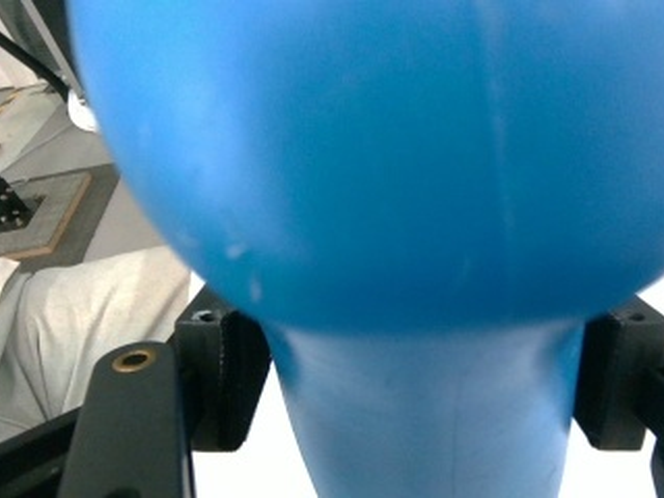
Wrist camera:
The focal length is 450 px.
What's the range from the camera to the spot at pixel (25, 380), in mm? Roughly 383 millimetres.
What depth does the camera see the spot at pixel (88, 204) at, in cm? Roughly 152.9 centimetres.
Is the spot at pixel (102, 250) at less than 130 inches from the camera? Yes.
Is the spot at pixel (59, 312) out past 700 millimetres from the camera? No.
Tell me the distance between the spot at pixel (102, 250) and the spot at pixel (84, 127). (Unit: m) Roughly 0.839 metres.
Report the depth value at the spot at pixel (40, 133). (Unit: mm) Roughly 1987 millimetres.
